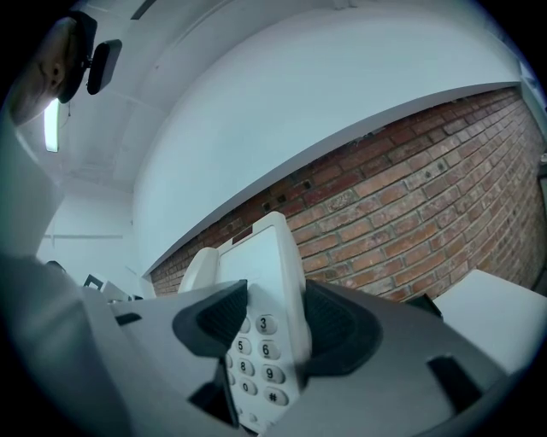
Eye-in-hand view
Input: What depth does the camera see the spot at pixel (386, 202) at? Measure in millimetres.
Output: 371
Input: Say how far the spot at pixel (343, 127) is from the spot at pixel (295, 170). Measure in millimetres.
Output: 221
Input: Where along the depth axis is the spot at pixel (238, 203), counting from the camera? Measure in millimetres.
Output: 569
Input: what depth is the spot at pixel (342, 172) at
Measure in millimetres.
Output: 443
